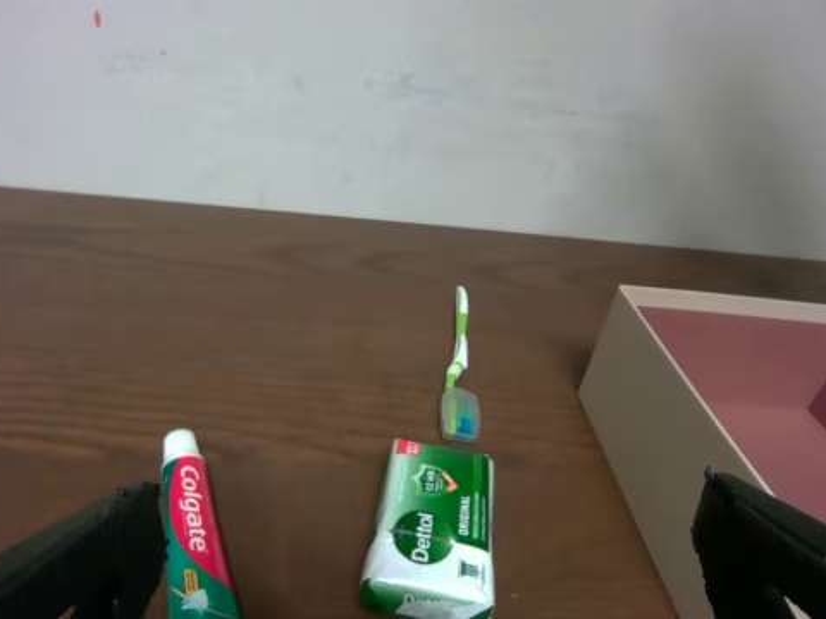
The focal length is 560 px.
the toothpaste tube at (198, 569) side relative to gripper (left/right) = Left
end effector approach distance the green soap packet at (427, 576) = 0.092m
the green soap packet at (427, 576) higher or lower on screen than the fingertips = Lower
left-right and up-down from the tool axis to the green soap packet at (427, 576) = 0.004m to the right, then 0.134m down
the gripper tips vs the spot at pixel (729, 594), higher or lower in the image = Higher
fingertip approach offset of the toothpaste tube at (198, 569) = 0.092m
